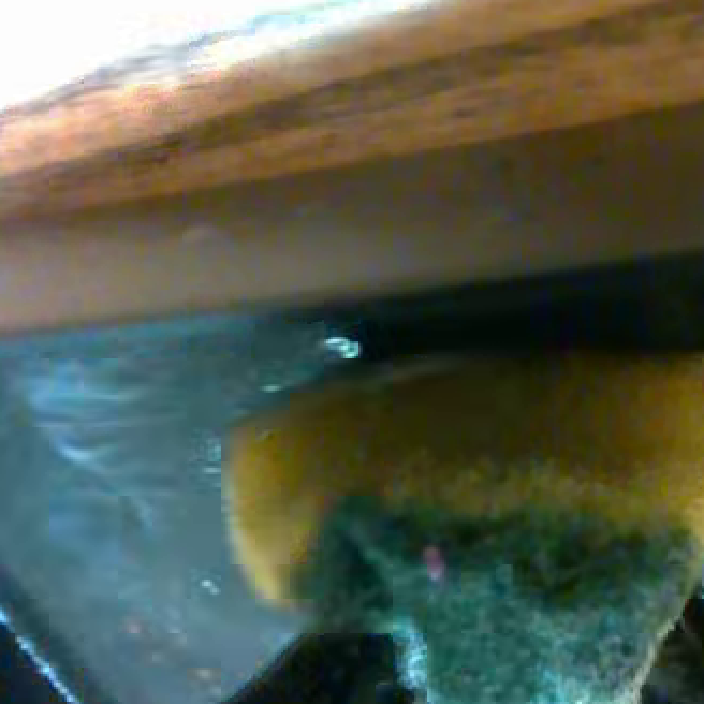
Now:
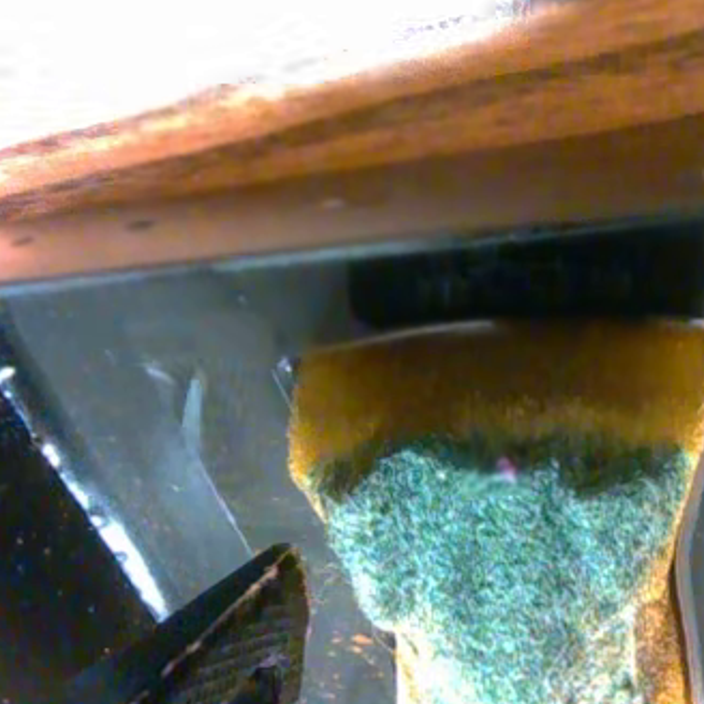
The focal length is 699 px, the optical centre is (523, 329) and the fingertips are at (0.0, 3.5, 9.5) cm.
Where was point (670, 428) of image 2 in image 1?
[674, 502]
